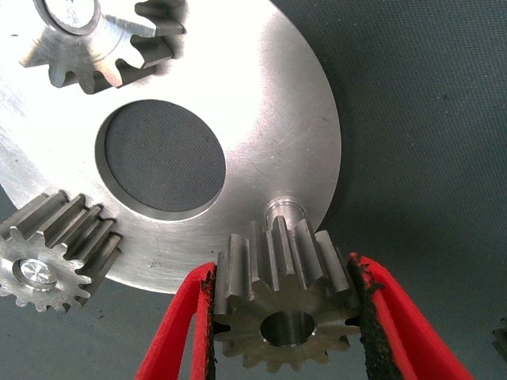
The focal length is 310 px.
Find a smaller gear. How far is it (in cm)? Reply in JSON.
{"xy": [59, 249], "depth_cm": 10.4}
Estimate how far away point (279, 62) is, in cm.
10.1
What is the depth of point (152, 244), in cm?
13.4
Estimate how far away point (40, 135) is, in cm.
11.3
